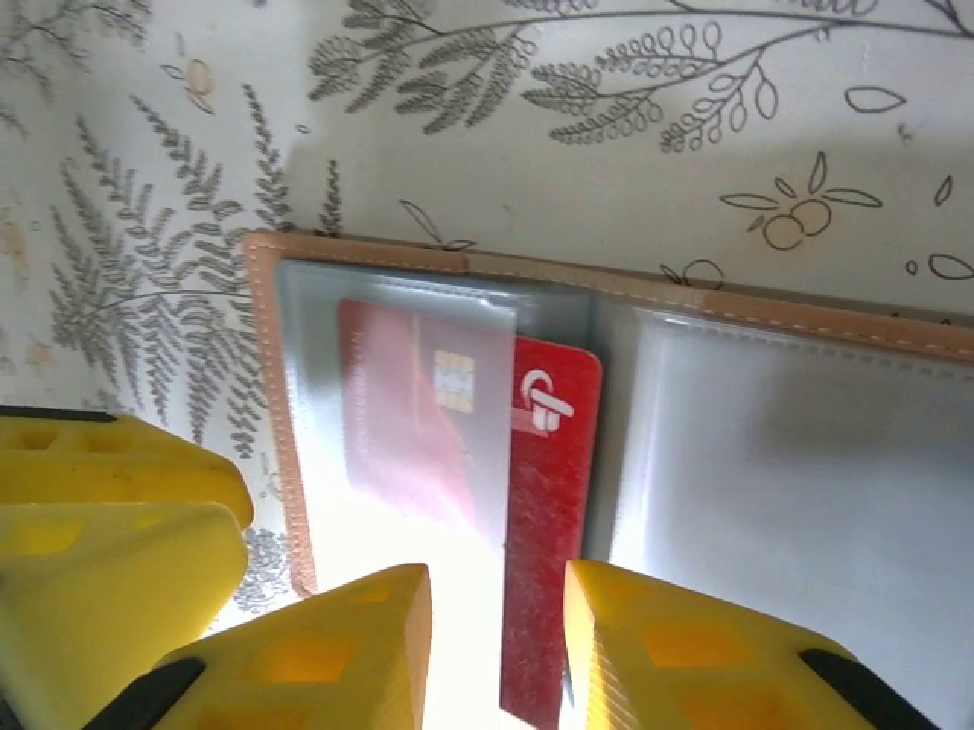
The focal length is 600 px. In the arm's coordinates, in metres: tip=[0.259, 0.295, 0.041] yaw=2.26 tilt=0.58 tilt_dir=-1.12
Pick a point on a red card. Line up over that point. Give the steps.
Red card: at (548, 487)
Going straight down, the gripper lands at: (547, 538)
Error right in the image: about 0.000 m
Error up in the image: about 0.010 m
Image right, in the arm's axes = (cos(yaw), sin(yaw)) = (cos(2.26), sin(2.26)) = (-0.636, 0.772)
Image up, in the arm's axes = (-sin(yaw), cos(yaw)) = (-0.772, -0.636)
Move = error right * image right + error up * image up = 0.000 * (-0.636, 0.772) + 0.010 * (-0.772, -0.636) = (-0.008, -0.006) m
New position = tip + move = (0.259, 0.295) + (-0.008, -0.006) = (0.251, 0.289) m
Distance to move = sqrt((-0.008)^2 + (-0.006)^2) = 0.010 m
Lined up before moving (within 0.02 m)? 0.010 < 0.02, so yes
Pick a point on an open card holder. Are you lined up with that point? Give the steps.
Open card holder: at (792, 487)
Going straight down, the gripper lands at: (547, 538)
Error right in the image: about 0.037 m
Error up in the image: about 0.019 m
Image right, in the arm's axes = (cos(yaw), sin(yaw)) = (cos(2.26), sin(2.26)) = (-0.636, 0.772)
Image up, in the arm's axes = (-sin(yaw), cos(yaw)) = (-0.772, -0.636)
Move = error right * image right + error up * image up = 0.037 * (-0.636, 0.772) + 0.019 * (-0.772, -0.636) = (-0.038, 0.016) m
New position = tip + move = (0.259, 0.295) + (-0.038, 0.016) = (0.221, 0.311) m
Distance to move = sqrt((-0.038)^2 + 0.016^2) = 0.041 m
Lined up (within 0.02 m)? 0.041 >= 0.02, so no
